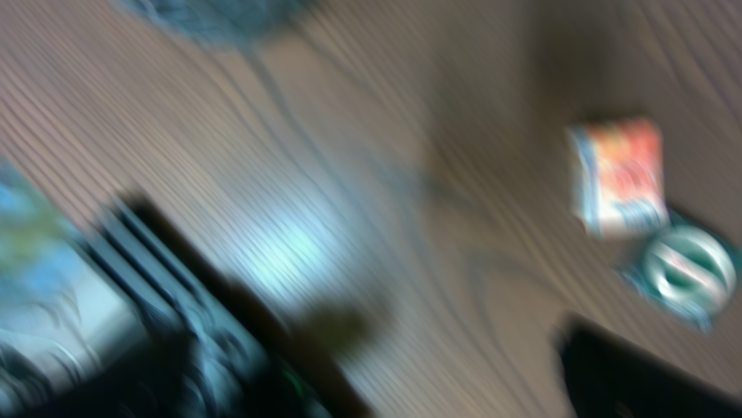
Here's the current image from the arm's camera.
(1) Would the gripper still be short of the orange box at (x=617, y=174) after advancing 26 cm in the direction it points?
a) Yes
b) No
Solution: b
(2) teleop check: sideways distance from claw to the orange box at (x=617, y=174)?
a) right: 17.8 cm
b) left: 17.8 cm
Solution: a
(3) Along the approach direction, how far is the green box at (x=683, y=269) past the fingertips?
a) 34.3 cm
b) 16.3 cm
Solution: b
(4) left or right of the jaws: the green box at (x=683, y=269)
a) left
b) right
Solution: b
